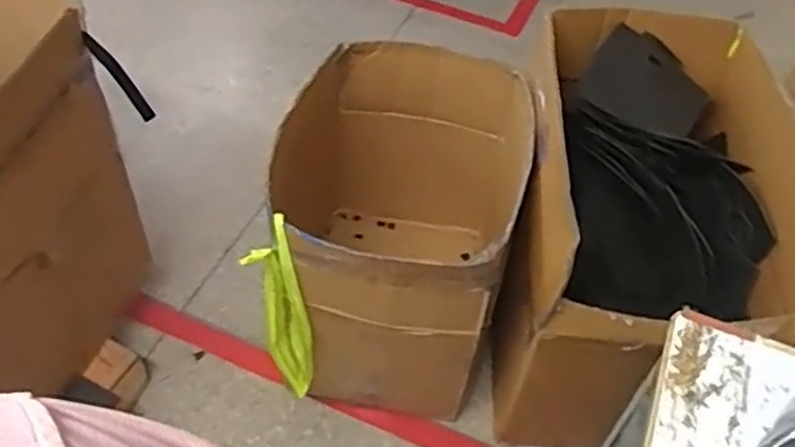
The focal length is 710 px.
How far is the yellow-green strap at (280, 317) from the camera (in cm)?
117.4
